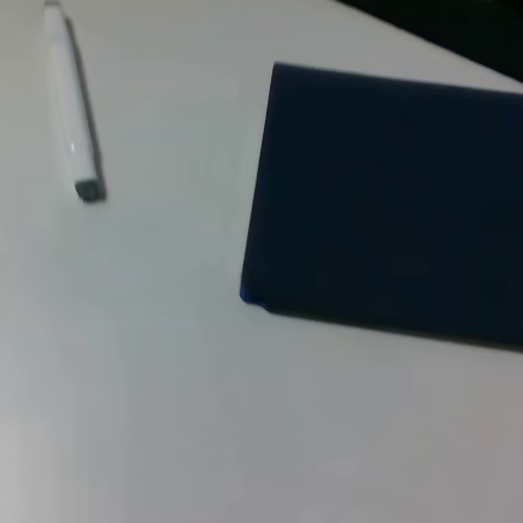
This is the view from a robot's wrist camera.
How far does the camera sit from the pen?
0.426 m or so.

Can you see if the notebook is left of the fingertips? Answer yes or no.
No

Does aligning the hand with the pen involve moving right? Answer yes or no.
No

